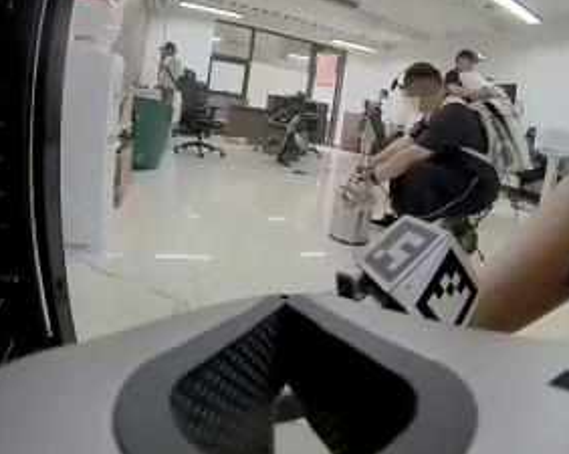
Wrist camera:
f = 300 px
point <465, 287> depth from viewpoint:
216 mm
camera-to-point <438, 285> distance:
204 mm
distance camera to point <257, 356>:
99 mm
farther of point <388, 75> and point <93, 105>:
Point <388, 75>
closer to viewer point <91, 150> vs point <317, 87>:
Point <91, 150>
